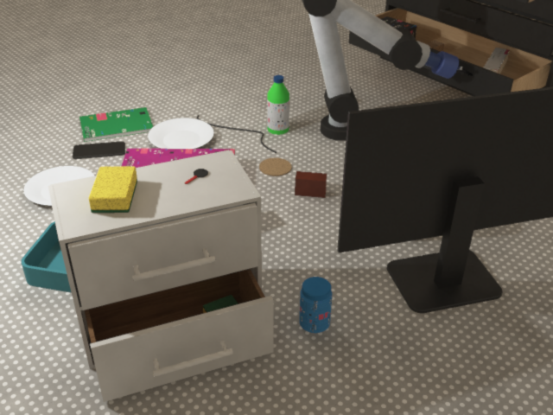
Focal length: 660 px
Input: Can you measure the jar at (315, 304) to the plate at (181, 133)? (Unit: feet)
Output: ~2.9 feet
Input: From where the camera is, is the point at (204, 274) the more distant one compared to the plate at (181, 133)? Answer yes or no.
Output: no
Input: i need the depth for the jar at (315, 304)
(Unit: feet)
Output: ~4.3 feet
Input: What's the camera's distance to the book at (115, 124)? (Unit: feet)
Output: ~6.7 feet
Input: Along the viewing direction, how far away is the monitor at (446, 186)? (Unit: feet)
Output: ~4.4 feet
